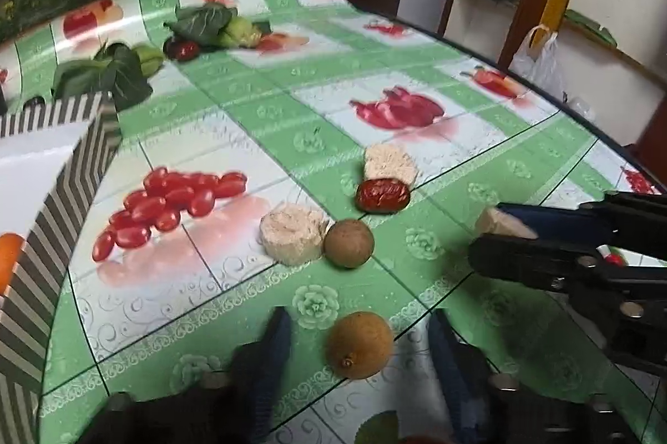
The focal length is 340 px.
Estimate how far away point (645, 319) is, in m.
0.068
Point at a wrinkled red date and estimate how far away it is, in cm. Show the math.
Position in the image: (383, 195)
Endpoints: (354, 197), (411, 195)
Span in the image = √((411 - 354)² + (197 - 195)²) = 57 px
Actual span ≈ 3.0 cm
Distance = focal length × actual span / span in the image = 340 × 3.0 / 57 = 17.9 cm
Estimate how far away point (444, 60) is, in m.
0.388
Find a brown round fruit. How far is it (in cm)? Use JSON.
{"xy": [349, 244], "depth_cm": 14.5}
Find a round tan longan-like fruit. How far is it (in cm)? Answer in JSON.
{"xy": [361, 345], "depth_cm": 11.3}
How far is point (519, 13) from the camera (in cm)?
98.3
